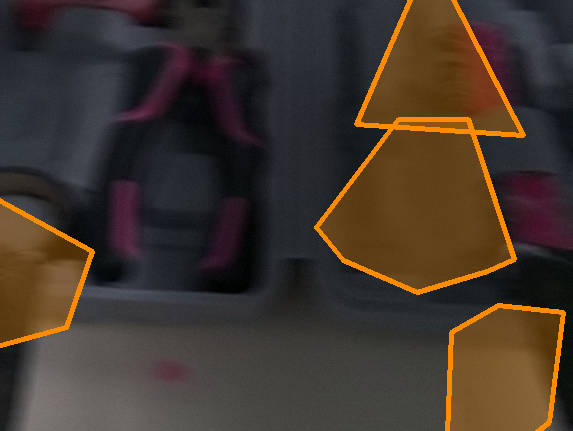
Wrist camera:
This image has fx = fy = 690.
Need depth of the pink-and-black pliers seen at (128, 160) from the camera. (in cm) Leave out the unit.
22.4

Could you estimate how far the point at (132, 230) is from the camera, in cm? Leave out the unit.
21.3

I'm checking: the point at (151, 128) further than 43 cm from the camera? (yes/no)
no

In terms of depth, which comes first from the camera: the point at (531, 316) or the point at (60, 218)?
point at (531, 316)

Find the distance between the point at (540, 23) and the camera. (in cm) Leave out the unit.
29.2

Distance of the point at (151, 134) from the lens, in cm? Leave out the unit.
23.6

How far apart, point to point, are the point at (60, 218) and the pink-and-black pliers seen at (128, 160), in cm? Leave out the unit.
3.0

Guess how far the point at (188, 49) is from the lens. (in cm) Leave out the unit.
26.2

